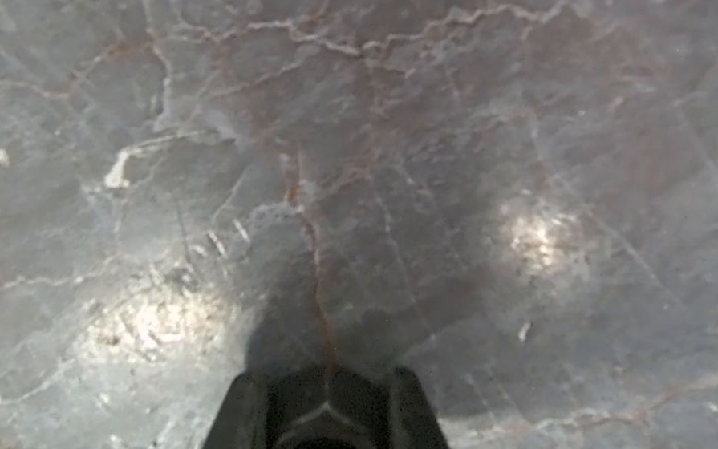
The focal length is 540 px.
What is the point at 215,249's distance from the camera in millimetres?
93

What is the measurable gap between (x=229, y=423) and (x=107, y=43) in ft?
0.18

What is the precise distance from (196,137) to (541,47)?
0.05 m

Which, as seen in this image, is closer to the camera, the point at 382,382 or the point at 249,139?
the point at 249,139

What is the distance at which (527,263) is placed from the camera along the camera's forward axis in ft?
0.31

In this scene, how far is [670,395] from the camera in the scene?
105 mm

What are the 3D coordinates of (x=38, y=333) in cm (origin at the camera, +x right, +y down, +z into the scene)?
(-5.8, 1.8, 10.1)

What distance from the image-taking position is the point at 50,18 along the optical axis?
7.5 cm

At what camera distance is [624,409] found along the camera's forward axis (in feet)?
0.35

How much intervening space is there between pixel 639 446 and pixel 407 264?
5.4 cm

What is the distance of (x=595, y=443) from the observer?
11.0 cm

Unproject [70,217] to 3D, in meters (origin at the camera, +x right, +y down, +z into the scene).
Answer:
(-0.049, -0.002, 0.090)

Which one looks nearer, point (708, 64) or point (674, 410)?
point (708, 64)

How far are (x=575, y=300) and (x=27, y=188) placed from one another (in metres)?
0.09

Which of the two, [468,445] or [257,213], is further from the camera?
[468,445]

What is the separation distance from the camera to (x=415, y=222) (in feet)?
0.30

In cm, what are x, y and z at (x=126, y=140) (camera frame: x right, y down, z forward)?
(-3.8, -1.3, 8.4)

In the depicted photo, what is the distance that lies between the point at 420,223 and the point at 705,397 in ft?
0.19

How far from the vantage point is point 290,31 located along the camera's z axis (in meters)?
0.08

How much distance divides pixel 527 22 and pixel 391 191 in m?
0.03

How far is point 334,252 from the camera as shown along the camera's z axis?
0.09 metres
